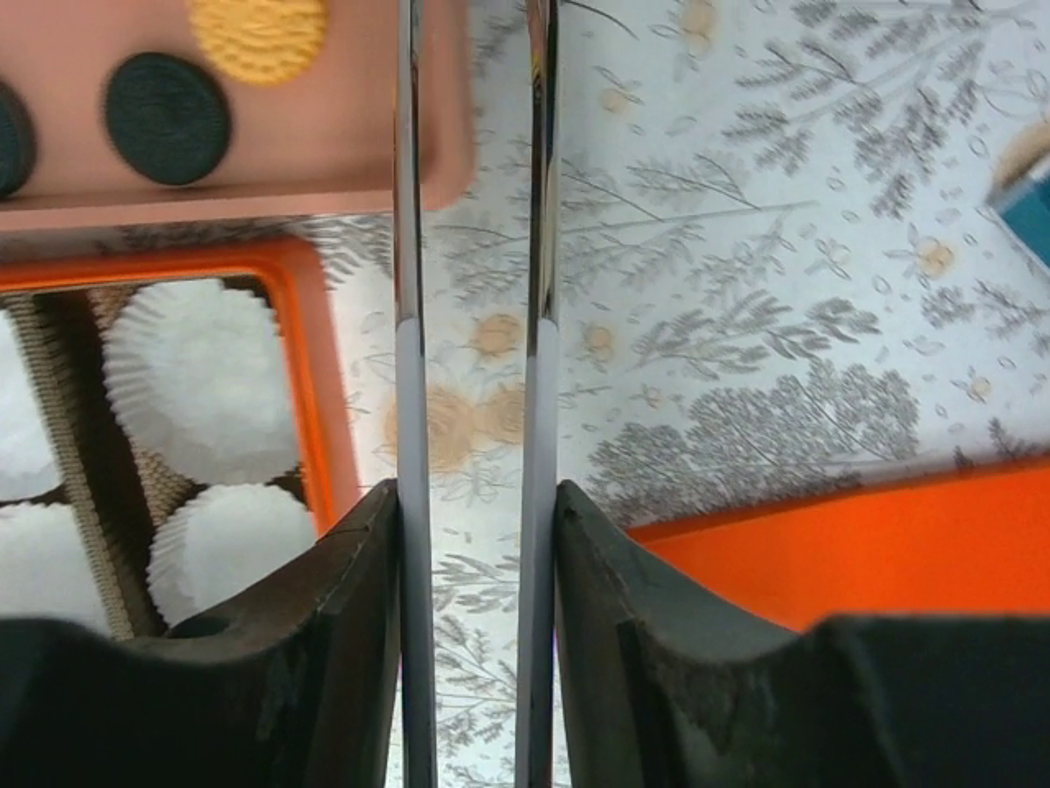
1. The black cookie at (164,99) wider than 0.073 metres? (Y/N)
N.
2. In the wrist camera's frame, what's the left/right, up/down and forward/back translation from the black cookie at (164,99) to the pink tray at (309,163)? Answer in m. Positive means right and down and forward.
(0.05, 0.02, 0.02)
